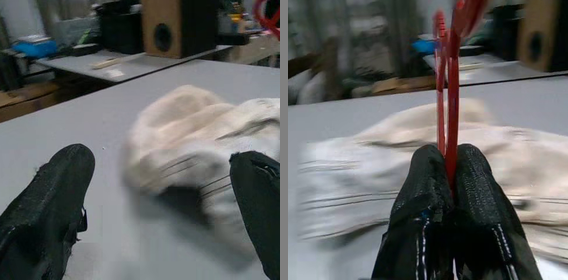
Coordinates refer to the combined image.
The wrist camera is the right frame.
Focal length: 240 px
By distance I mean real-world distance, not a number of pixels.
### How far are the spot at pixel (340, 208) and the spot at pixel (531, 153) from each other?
23.8 cm

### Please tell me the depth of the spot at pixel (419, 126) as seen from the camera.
42.1 cm

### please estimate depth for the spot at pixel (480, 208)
6.1 cm

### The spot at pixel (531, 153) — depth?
30.4 cm

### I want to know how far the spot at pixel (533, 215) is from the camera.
24.0 cm

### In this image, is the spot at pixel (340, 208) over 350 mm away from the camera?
no

